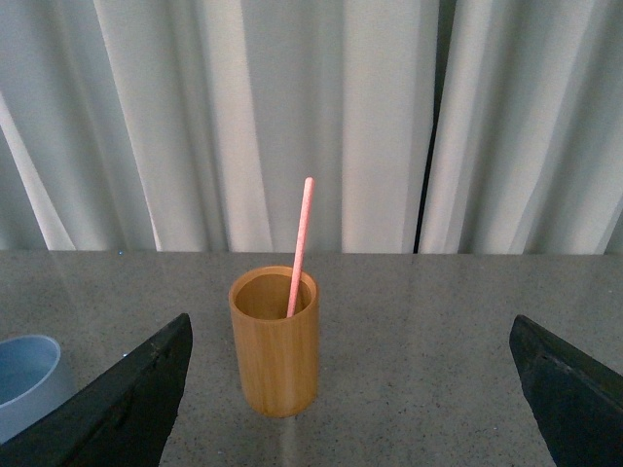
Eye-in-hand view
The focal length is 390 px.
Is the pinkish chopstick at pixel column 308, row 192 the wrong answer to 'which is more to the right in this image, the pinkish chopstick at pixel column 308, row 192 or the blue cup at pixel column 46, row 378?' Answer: No.
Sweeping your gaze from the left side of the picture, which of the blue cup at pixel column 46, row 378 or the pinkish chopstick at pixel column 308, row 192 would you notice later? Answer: The pinkish chopstick.
